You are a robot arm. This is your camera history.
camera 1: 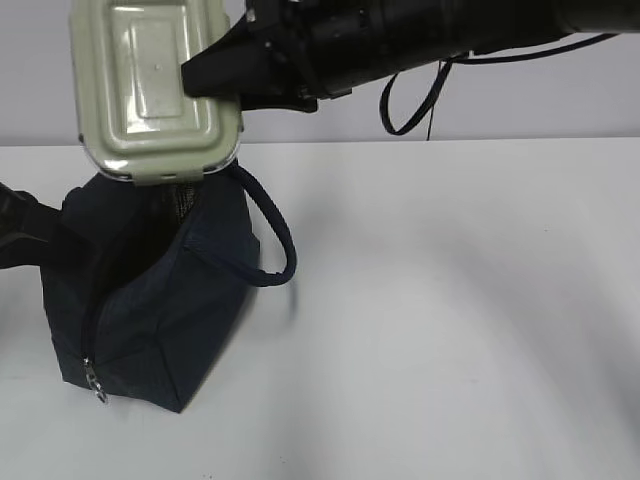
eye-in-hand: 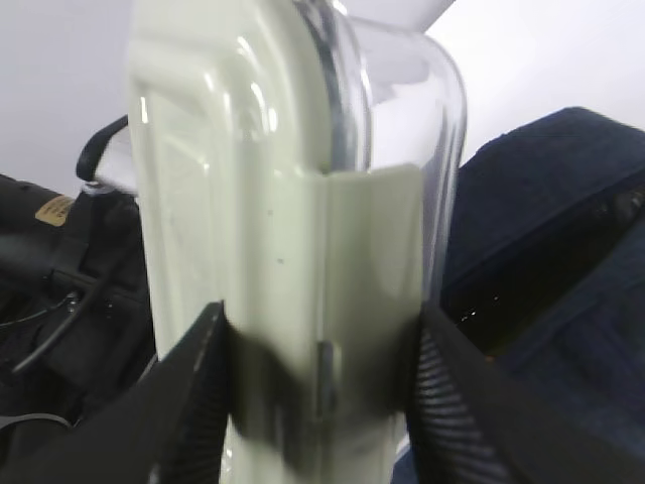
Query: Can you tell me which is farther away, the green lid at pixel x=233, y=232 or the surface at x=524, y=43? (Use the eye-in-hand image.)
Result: the surface at x=524, y=43
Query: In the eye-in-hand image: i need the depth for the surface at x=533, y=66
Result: 0.535 m
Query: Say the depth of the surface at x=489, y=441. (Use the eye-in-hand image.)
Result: 0.065 m
